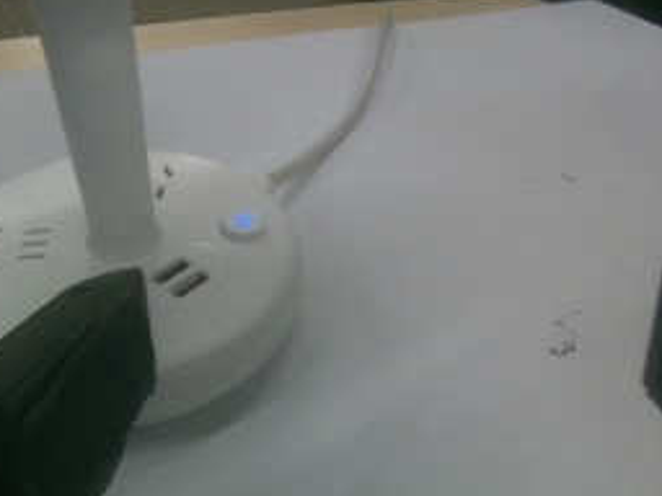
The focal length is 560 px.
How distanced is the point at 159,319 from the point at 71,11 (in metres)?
0.084

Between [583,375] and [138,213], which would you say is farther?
[583,375]

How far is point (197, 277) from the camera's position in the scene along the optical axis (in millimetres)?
180

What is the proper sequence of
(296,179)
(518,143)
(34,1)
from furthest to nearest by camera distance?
(518,143), (296,179), (34,1)

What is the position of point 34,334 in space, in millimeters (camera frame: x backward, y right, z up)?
(-71, -37, -11)

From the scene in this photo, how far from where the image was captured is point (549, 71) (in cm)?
42.5

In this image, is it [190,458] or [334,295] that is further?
[334,295]

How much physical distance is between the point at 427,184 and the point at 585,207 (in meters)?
0.083

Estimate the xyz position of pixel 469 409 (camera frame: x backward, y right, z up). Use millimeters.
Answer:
(-187, 47, -54)

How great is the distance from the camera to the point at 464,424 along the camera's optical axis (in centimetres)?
18.3

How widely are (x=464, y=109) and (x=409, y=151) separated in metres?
0.071

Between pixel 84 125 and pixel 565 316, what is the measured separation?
188 mm

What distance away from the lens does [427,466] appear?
17.0cm

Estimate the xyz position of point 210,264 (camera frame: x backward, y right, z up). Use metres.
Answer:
(-0.184, -0.039, -0.006)

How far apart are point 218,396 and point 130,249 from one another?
0.179ft

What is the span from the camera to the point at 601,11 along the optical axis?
1.850ft

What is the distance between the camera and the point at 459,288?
0.761 ft

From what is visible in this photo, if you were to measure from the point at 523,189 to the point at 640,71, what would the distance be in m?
0.241

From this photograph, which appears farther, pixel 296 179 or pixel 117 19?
pixel 296 179

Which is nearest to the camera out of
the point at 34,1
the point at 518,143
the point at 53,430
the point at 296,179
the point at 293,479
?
the point at 53,430

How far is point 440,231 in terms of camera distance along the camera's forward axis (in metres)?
0.260

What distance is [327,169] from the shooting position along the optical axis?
0.950ft

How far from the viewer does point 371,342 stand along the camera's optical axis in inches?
8.08
